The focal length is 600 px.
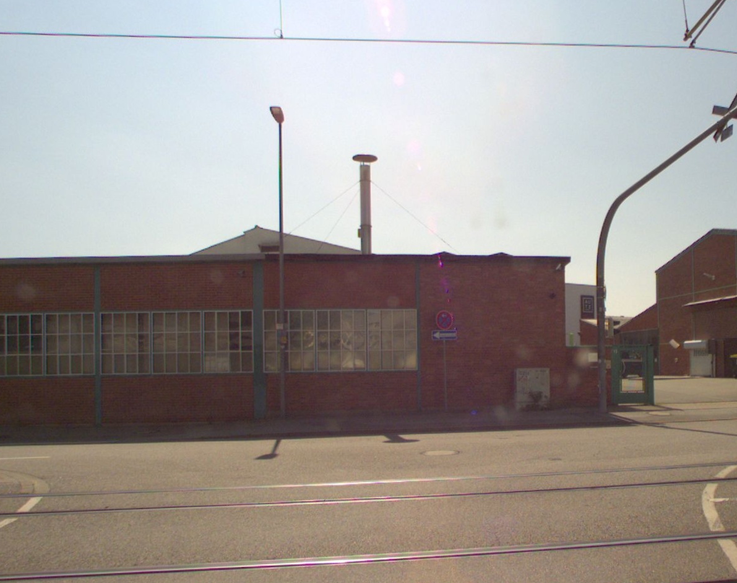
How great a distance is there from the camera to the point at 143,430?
19299 mm

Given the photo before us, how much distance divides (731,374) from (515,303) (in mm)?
20370

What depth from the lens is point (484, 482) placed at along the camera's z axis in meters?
7.46

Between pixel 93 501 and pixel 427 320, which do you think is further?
pixel 427 320

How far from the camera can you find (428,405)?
19343mm

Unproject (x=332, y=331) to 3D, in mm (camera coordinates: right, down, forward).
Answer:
(-1026, 1325, 19704)

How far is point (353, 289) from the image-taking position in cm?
1982

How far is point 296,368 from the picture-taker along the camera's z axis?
770 inches

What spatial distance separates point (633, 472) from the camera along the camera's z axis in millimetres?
7473

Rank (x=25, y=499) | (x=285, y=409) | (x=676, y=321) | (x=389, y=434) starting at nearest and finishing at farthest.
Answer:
(x=25, y=499)
(x=389, y=434)
(x=285, y=409)
(x=676, y=321)

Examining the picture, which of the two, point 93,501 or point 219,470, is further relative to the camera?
point 219,470

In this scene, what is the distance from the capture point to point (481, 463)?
9.24m

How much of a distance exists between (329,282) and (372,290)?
141cm

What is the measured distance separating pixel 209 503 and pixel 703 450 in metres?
7.91

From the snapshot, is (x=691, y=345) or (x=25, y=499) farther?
(x=691, y=345)

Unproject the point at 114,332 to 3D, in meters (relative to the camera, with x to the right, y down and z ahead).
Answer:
(-7.91, 1.40, 20.65)

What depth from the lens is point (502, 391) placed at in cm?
1940

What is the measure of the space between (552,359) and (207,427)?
1125 cm

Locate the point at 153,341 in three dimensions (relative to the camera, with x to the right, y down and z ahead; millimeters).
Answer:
(-6672, 1665, 20337)

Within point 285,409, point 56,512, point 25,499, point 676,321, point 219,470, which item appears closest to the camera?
point 56,512

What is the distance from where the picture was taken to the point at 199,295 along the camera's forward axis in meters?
20.1

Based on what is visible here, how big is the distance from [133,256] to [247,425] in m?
6.54

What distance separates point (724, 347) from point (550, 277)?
19644mm
